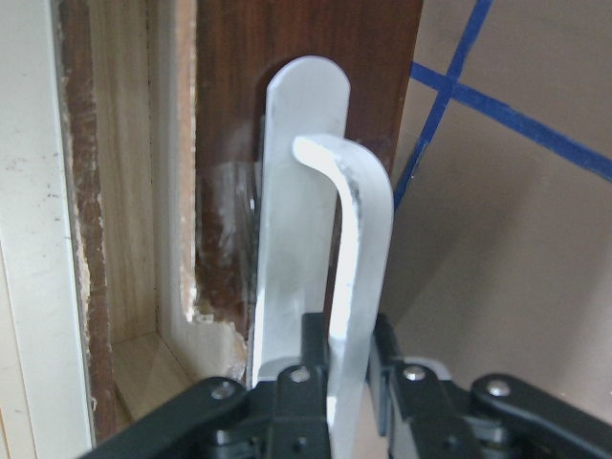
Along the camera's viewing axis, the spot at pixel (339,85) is 0.13 m out.
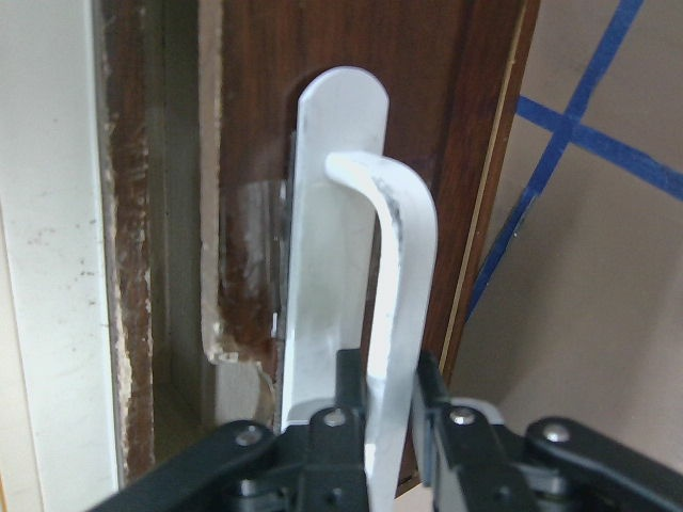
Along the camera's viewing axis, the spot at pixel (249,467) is 0.10 m out.
